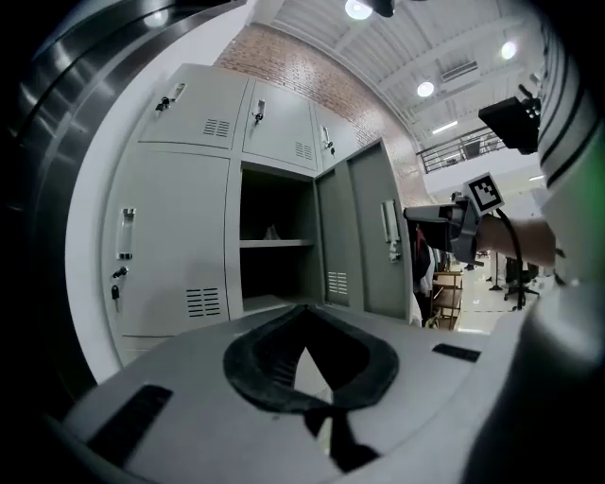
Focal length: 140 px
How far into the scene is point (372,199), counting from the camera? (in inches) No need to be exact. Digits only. 12
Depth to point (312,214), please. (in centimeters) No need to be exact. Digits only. 47
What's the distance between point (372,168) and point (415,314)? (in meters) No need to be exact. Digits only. 1.03
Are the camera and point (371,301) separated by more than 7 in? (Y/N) Y
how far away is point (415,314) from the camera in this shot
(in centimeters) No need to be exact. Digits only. 77
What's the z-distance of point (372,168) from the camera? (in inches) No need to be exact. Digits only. 12
